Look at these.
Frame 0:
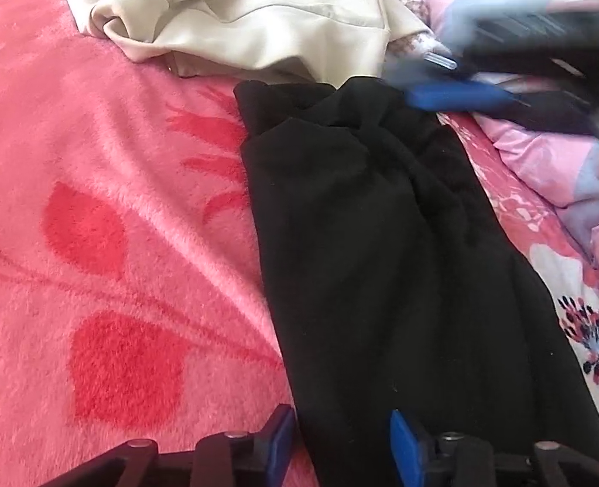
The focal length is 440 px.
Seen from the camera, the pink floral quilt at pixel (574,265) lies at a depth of 38cm.
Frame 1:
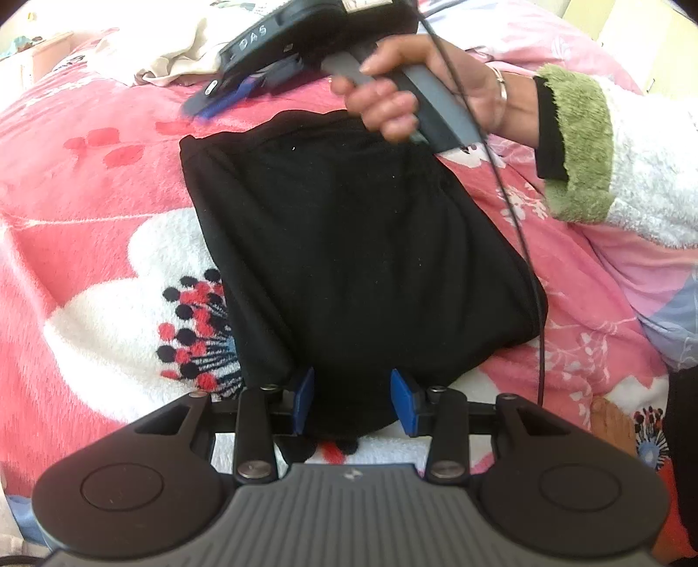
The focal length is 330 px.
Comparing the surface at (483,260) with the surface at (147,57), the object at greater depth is the surface at (147,57).
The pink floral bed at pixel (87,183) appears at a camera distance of 19cm.
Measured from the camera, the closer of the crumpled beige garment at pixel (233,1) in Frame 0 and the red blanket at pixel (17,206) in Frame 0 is the red blanket.
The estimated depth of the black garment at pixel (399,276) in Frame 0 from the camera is 20cm.
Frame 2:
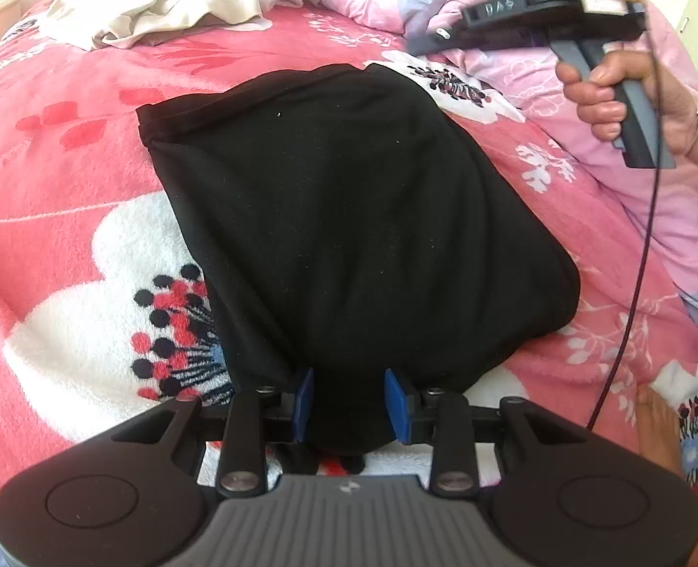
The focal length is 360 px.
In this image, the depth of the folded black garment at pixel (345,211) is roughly 18cm.
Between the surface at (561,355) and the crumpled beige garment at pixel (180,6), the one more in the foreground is the surface at (561,355).
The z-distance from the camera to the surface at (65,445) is 10cm.
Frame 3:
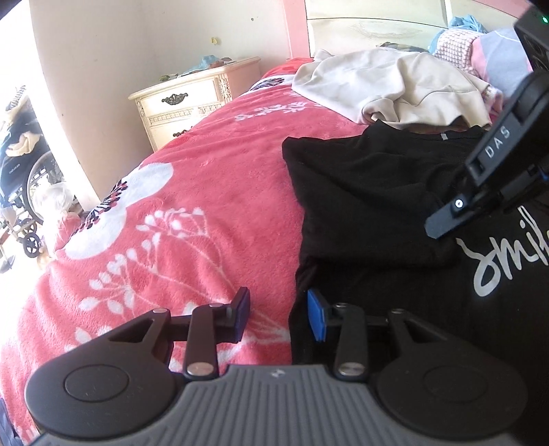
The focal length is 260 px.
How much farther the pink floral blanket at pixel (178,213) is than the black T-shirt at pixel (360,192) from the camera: 3cm.
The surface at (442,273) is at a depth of 16cm.
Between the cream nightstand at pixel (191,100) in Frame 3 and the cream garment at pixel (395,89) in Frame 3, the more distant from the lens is the cream nightstand.
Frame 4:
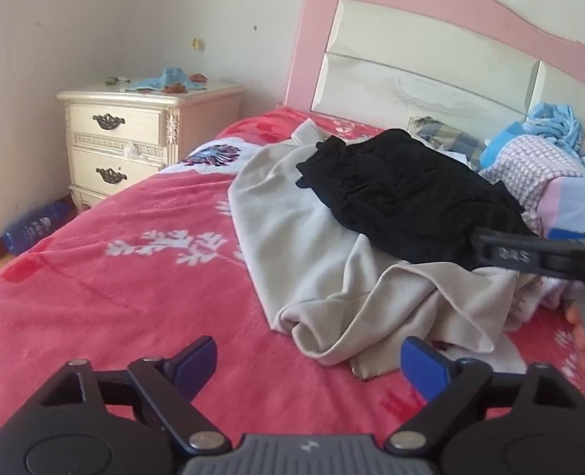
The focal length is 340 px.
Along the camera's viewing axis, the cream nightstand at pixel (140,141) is 90cm out.
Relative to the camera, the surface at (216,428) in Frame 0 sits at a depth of 15cm.
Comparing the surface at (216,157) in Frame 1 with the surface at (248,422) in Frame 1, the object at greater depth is the surface at (216,157) in Frame 1.
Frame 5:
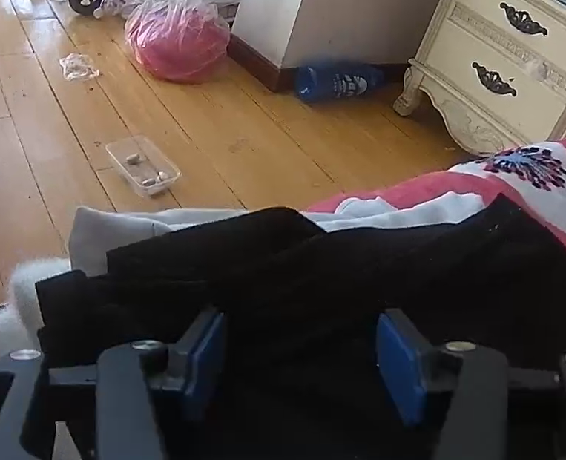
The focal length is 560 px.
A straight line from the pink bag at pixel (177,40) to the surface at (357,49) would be 54cm long.
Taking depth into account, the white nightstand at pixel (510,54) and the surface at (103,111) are 106cm apart.
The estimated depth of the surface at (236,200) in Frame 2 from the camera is 17cm.
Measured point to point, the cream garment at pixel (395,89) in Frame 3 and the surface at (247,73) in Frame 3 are 87cm apart.
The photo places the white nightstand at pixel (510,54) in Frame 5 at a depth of 131cm.
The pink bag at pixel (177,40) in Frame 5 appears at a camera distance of 144cm.
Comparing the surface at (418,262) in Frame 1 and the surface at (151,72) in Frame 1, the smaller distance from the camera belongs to the surface at (418,262) in Frame 1.
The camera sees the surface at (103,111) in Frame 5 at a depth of 131cm.
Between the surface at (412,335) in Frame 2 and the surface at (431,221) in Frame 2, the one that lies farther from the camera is the surface at (431,221) in Frame 2.
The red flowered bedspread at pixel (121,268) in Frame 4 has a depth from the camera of 34cm.
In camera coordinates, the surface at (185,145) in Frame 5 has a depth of 128cm.
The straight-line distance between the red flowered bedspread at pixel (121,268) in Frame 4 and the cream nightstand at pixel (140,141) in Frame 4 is 70cm.
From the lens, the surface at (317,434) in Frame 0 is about 14cm away.
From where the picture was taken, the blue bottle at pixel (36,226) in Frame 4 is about 105cm away.
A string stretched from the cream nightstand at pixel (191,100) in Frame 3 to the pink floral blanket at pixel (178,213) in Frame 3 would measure 96cm.
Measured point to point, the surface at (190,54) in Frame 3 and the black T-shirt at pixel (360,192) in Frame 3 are 153cm apart.
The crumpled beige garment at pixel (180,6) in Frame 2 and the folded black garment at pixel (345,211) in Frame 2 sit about 47cm from each other.
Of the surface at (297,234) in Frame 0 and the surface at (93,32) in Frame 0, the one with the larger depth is the surface at (93,32) in Frame 0.
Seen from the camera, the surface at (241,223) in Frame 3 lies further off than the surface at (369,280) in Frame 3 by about 7cm.
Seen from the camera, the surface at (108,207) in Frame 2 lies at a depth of 18cm.
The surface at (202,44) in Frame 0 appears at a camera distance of 30cm.
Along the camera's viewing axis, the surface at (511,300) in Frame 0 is 22cm out.
